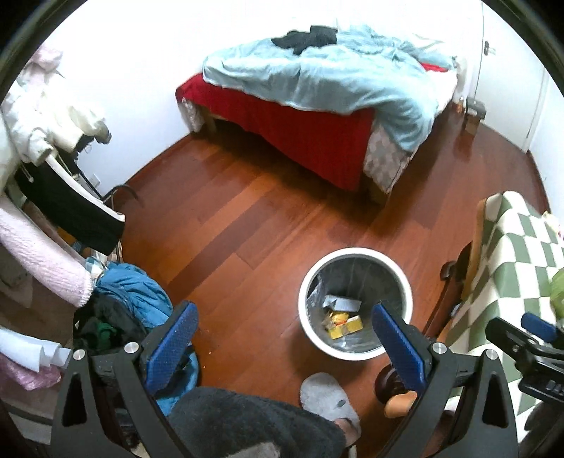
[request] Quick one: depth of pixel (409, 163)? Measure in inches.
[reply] approximately 40.0 inches
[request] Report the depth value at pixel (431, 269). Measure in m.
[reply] approximately 0.681 meters
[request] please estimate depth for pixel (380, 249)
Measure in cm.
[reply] approximately 76.2 centimeters
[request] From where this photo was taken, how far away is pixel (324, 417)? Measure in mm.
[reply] approximately 408 millimeters
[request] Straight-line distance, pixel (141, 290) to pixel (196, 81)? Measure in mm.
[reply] approximately 1329 millimeters
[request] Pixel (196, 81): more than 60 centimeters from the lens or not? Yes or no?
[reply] yes
